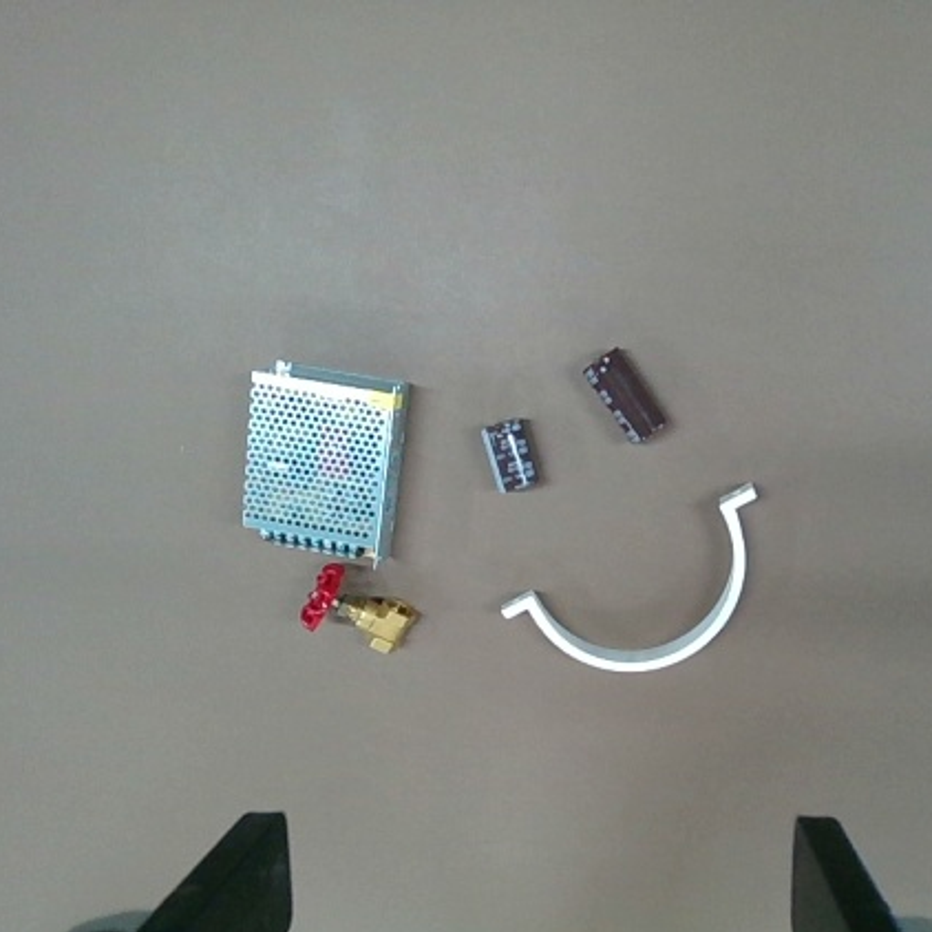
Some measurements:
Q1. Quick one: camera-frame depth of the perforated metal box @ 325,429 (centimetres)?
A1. roughly 58.1 cm

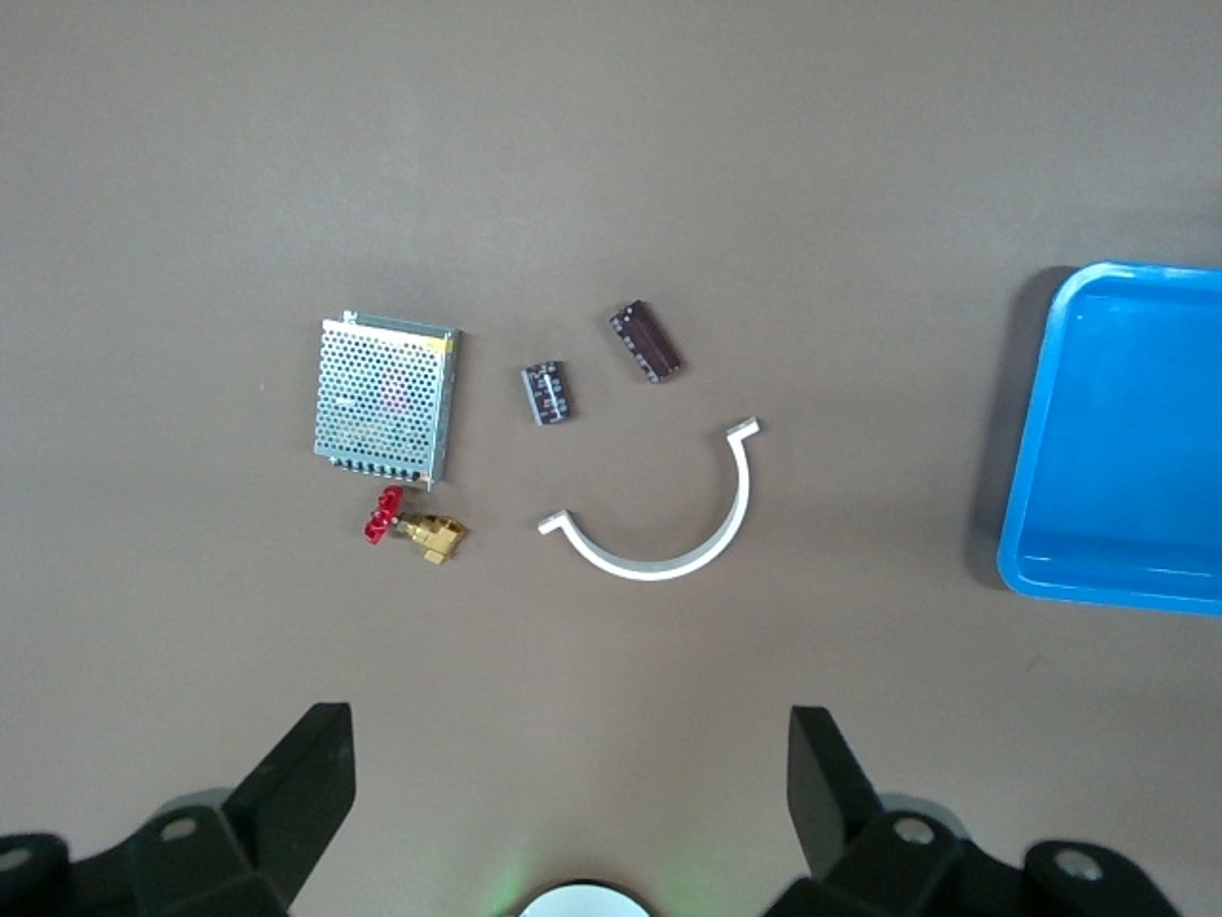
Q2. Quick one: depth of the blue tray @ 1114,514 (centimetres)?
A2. roughly 60.5 cm

